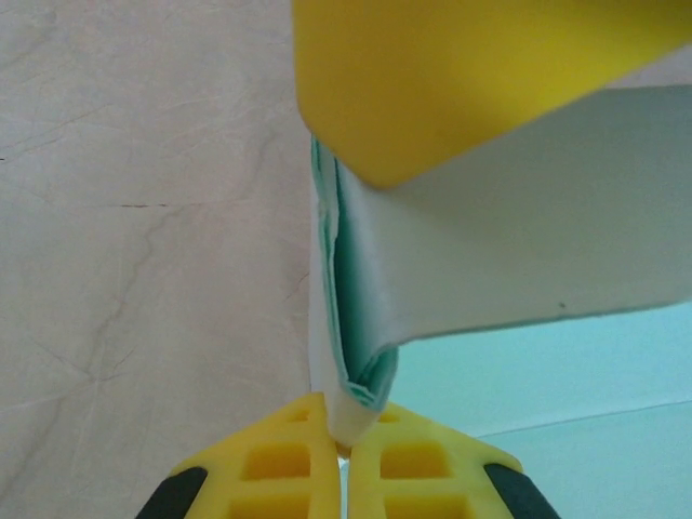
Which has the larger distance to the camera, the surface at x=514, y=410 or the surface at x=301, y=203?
The surface at x=301, y=203.
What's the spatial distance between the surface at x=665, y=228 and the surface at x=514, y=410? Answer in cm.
10.0 centimetres.
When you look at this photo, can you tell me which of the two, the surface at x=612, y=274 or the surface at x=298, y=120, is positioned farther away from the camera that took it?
The surface at x=298, y=120.
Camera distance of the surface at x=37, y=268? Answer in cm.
15.1 centimetres.
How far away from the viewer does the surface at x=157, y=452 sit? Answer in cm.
12.6 centimetres.
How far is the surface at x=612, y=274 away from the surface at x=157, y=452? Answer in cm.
12.8 centimetres.
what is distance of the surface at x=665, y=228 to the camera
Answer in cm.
5.7 centimetres.
